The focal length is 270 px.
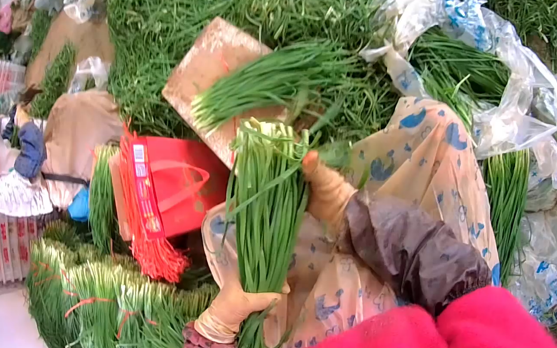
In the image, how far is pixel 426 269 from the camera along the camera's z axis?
0.864 feet

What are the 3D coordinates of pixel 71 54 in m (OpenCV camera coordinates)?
(-1.824, -1.127, 1.655)

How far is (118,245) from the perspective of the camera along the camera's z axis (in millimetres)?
874

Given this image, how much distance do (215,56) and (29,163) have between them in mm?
759

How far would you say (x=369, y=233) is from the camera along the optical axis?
33.5 centimetres

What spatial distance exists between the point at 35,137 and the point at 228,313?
3.121ft

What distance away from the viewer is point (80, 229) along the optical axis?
1103 millimetres

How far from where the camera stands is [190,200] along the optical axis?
0.760 m

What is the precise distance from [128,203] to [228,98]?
401 mm

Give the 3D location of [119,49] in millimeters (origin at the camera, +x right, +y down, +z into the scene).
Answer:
(-875, -719, 1175)

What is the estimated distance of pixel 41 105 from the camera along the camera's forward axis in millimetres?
1544

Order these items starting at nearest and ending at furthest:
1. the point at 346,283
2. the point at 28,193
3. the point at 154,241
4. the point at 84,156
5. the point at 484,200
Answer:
the point at 346,283 < the point at 484,200 < the point at 154,241 < the point at 28,193 < the point at 84,156

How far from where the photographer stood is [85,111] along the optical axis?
3.030ft

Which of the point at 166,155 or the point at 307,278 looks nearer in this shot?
the point at 307,278

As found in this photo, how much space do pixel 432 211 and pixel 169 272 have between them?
2.053 feet

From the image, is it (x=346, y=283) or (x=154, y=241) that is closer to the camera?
(x=346, y=283)

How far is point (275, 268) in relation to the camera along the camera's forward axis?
0.364 meters

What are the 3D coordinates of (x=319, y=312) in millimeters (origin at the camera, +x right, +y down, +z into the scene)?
(58, 183, 315)

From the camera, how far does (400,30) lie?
1.906 ft

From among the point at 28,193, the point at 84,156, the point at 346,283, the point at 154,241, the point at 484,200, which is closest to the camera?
the point at 346,283

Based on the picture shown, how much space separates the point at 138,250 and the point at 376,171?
0.625 metres

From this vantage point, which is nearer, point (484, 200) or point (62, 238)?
point (484, 200)

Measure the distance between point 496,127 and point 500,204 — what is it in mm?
187
